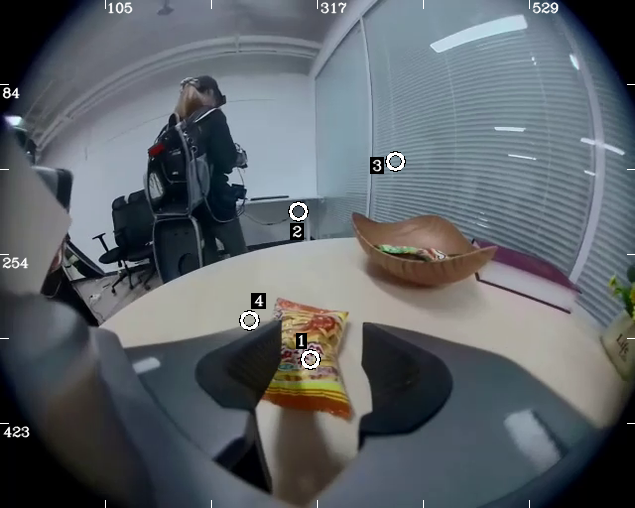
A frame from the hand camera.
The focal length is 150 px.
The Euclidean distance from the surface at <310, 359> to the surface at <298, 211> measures 2023 mm.
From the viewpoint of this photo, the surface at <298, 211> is 2004 mm away.
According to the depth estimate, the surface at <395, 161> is 735 mm from the camera.
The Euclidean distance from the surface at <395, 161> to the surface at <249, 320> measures 971 mm.
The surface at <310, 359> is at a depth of 93 mm.
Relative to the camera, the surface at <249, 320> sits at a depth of 163 mm.
